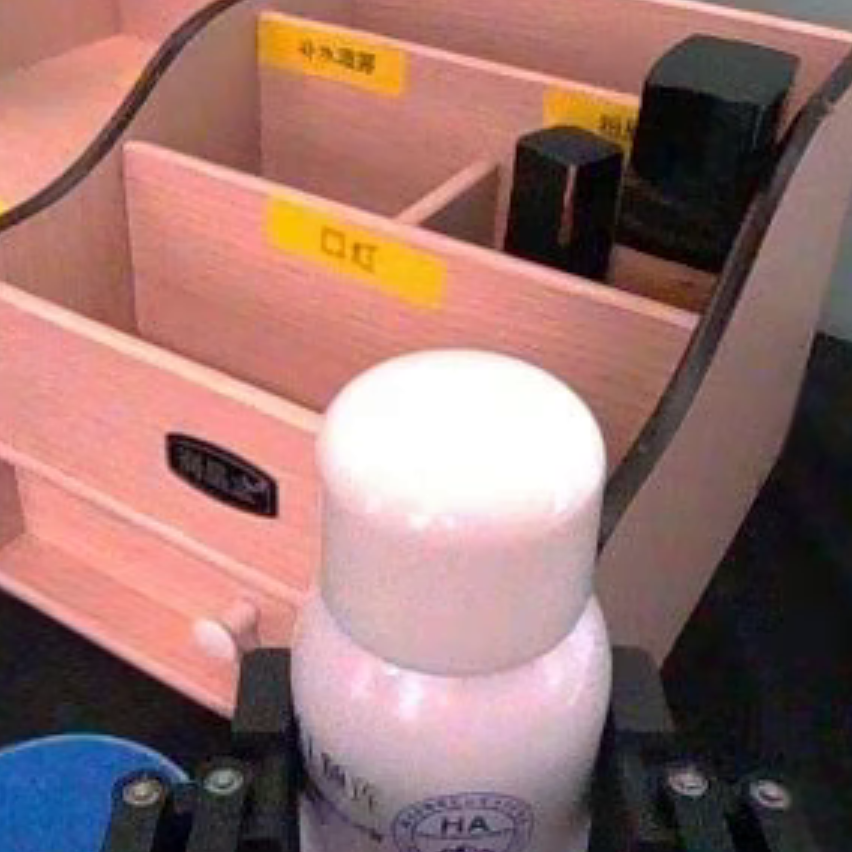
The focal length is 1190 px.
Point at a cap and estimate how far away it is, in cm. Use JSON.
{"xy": [463, 457], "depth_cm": 12.7}
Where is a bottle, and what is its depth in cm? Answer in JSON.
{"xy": [448, 643], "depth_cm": 13.0}
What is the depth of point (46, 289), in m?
0.302
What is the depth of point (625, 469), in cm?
21.2
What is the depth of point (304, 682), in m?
0.142
